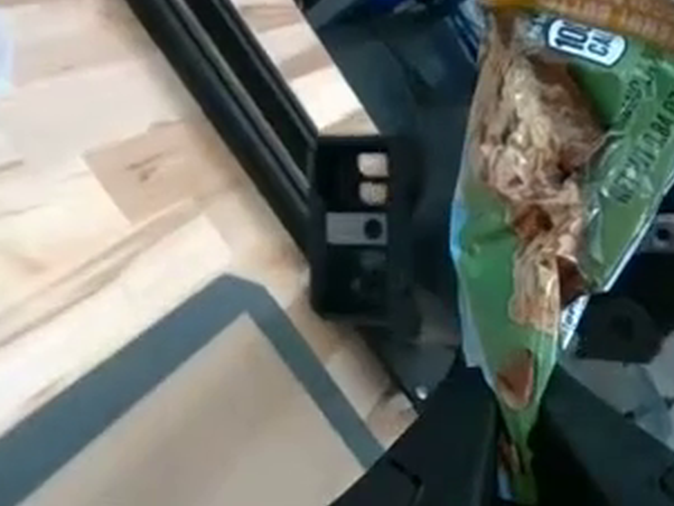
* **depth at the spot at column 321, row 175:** 0.22 m
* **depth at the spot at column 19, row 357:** 0.34 m
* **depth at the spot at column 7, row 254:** 0.36 m
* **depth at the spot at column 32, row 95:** 0.41 m
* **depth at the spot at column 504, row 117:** 0.09 m
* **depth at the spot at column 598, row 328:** 0.20 m
